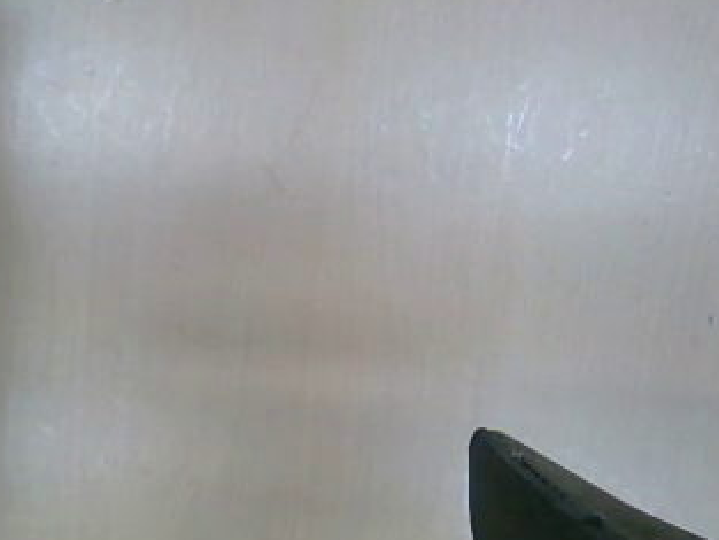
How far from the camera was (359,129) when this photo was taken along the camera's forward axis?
0.246 meters

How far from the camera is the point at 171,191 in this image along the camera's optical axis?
0.245 meters

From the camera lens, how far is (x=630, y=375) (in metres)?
0.254

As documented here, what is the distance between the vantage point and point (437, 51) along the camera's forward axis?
245 millimetres

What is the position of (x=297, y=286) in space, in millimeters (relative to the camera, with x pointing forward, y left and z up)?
(249, 17, -5)

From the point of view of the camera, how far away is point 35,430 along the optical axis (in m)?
0.249

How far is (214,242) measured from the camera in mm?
247

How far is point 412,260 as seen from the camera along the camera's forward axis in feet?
0.818

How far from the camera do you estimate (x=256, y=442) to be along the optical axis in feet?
0.826

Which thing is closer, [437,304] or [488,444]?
[488,444]

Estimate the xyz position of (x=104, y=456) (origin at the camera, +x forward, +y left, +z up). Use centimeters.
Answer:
(25.1, 7.3, -5.3)

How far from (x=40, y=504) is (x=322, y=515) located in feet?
0.270

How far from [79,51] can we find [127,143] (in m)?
0.028

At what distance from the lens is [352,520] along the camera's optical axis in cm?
25.4

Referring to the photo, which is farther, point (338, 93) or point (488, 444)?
point (338, 93)

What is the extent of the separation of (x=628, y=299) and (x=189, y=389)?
0.121 meters

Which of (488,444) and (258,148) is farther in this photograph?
(258,148)

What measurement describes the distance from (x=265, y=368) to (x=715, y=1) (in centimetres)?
14.9

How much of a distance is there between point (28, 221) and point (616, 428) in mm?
171

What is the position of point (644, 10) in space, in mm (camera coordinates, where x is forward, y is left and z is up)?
(246, -71, 65)

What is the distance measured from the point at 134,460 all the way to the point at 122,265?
0.056 metres
